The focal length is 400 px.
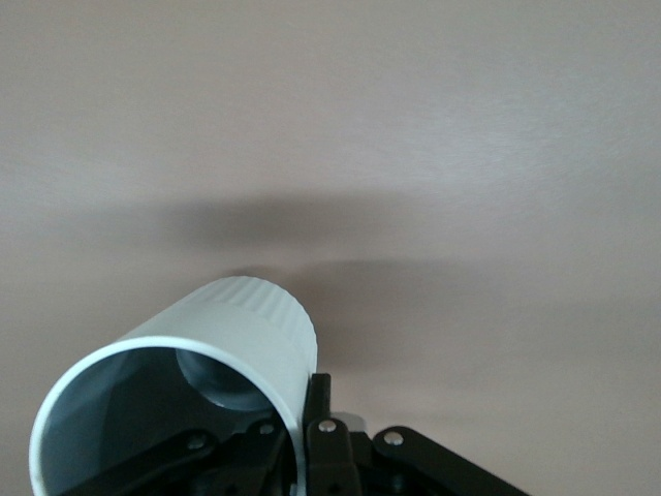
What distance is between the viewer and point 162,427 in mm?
169

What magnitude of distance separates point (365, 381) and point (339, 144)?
148 millimetres

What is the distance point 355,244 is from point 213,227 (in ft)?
0.290

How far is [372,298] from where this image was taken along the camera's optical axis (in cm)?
24.5

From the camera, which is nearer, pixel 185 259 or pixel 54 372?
pixel 185 259

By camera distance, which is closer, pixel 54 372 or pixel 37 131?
pixel 37 131

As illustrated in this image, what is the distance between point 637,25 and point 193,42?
240 millimetres

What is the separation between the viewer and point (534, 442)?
0.251m

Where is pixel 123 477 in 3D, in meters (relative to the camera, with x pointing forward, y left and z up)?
(0.095, 0.051, -0.055)

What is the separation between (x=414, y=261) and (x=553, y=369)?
0.108 meters

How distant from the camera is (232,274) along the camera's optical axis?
251 mm

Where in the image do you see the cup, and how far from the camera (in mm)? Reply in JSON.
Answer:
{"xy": [196, 362], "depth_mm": 196}

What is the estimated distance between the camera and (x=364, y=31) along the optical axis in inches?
8.64

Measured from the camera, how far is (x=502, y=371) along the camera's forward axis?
246 millimetres

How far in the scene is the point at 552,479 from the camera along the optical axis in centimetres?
25.5

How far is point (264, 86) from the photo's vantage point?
0.229m

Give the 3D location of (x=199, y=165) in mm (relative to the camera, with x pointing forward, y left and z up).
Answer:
(241, 81, 51)

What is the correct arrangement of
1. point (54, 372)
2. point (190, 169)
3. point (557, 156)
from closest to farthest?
point (557, 156) < point (190, 169) < point (54, 372)
